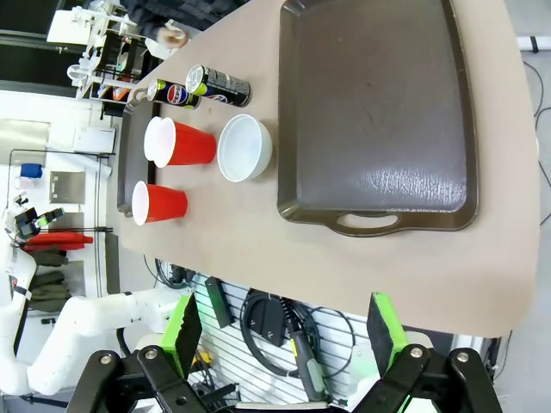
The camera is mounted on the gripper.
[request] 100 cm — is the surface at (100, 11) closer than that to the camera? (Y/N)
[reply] N.
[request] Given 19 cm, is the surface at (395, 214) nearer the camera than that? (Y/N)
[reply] N.
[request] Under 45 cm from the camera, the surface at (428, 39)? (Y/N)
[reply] Y.
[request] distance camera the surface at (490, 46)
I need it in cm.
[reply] About 27.1 cm.
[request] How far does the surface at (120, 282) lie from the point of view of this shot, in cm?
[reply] About 371.2 cm.
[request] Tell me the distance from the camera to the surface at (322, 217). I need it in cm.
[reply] About 42.7 cm.
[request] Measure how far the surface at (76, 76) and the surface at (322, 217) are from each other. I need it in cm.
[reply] About 297.3 cm.
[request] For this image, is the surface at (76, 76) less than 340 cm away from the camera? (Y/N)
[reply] Y.
